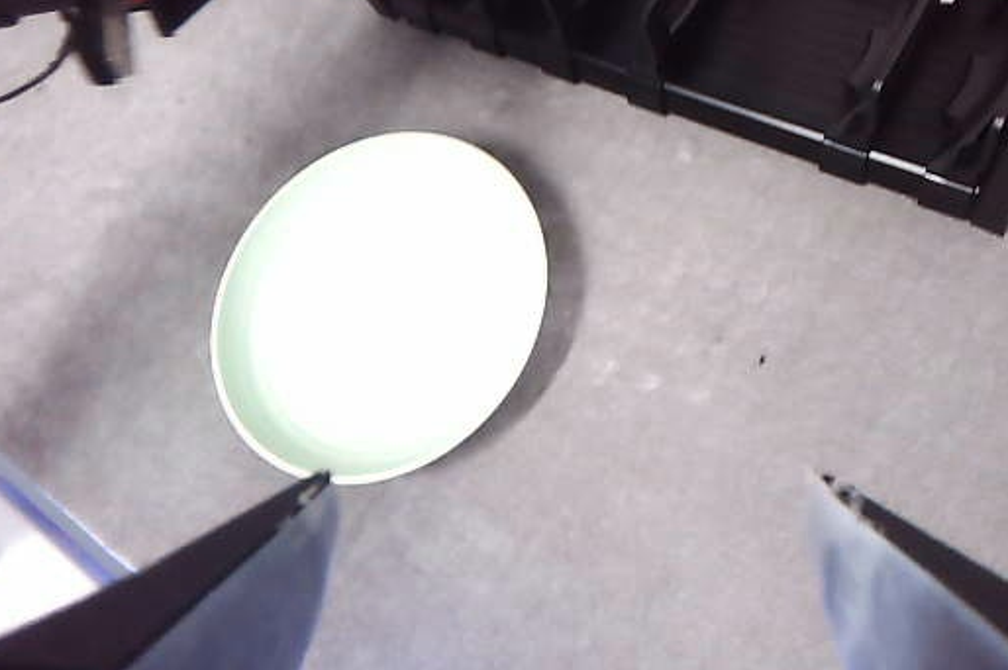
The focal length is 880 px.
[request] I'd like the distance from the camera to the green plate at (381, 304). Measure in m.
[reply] About 0.500m
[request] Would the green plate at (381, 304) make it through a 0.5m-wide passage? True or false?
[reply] True
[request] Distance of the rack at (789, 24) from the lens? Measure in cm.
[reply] About 46.9cm
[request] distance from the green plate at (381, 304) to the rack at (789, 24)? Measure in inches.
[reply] About 10.6in
